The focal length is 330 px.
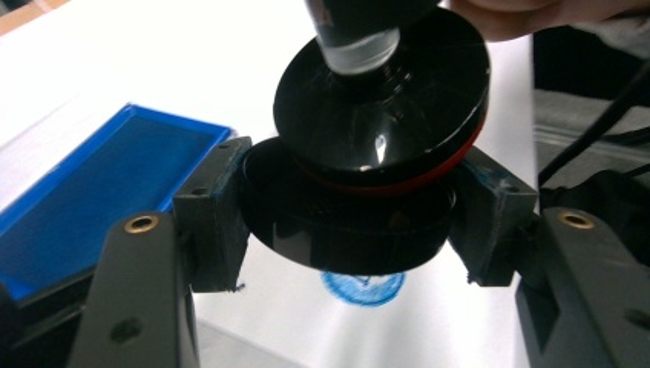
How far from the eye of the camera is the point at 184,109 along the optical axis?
25.4 centimetres

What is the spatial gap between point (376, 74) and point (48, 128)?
0.902 ft

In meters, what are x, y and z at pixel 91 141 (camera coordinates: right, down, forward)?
(-0.147, -0.027, 0.207)

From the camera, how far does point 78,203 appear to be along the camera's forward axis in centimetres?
18.3

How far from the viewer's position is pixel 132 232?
70 mm

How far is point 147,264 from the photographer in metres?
0.06

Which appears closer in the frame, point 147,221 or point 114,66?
point 147,221

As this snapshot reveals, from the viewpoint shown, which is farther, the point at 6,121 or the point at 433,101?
the point at 6,121

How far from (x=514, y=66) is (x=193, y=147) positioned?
0.874 ft

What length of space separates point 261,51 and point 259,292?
228 millimetres

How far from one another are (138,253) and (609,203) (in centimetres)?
31.4

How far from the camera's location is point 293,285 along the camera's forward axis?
16.5cm

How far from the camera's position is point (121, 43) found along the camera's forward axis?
32.1cm

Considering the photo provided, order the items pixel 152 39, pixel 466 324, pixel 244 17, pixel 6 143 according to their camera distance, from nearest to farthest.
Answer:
pixel 466 324
pixel 6 143
pixel 152 39
pixel 244 17

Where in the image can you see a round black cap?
[345, 230]

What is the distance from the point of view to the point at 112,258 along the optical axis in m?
0.06

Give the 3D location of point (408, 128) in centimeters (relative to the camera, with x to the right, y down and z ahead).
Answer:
(1.9, -1.3, 7.6)

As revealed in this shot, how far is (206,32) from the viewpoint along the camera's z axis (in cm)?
33.1
